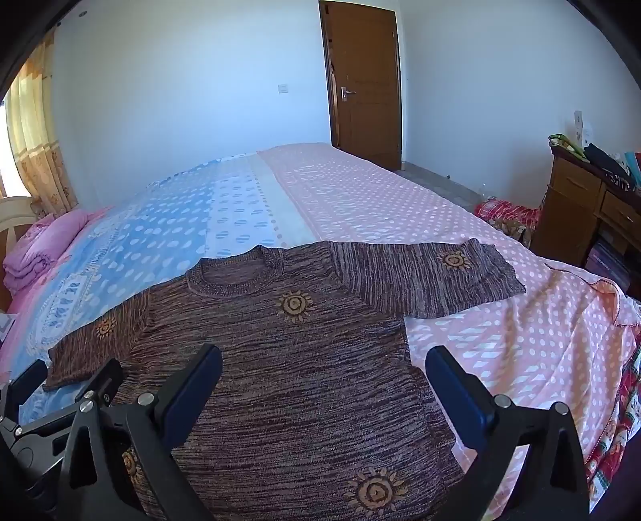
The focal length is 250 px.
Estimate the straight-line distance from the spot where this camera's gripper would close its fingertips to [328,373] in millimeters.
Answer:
137

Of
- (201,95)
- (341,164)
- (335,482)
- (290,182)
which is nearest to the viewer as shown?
(335,482)

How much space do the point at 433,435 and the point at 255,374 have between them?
20.1cm

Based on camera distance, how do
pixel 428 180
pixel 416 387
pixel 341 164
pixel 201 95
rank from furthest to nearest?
pixel 428 180, pixel 201 95, pixel 341 164, pixel 416 387

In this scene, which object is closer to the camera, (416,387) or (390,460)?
(390,460)

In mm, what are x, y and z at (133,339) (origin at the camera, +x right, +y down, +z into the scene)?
(-303, 102, 297)

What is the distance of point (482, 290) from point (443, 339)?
111 millimetres

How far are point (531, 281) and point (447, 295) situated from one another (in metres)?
0.187

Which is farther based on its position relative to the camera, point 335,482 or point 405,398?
point 405,398

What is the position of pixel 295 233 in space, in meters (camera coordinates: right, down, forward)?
(-0.056, -0.084, 0.483)

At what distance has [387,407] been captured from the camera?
0.703 ft

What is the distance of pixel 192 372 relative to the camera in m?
0.078

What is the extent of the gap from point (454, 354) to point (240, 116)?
235.3cm

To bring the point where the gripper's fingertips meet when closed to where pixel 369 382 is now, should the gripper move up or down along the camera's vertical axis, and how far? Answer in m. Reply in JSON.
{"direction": "down", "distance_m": 0.074}

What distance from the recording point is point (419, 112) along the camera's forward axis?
2.047m

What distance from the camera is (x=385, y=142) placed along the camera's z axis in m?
2.367

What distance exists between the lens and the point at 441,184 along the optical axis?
7.041 feet

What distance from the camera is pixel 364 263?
37.1 cm

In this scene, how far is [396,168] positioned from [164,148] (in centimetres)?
250.1

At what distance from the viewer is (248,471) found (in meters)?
0.172

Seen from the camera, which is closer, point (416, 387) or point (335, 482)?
point (335, 482)

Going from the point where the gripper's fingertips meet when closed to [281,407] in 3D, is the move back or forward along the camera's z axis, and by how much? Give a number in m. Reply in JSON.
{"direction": "forward", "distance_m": 0.094}

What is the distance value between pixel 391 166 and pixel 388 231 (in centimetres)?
251.9

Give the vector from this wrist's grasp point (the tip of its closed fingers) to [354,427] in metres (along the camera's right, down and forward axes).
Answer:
(0.029, 0.110, 0.075)

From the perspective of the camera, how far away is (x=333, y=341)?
0.912ft

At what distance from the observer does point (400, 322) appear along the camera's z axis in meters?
0.281

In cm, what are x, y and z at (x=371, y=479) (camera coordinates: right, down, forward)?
(4.4, 18.7, 16.6)
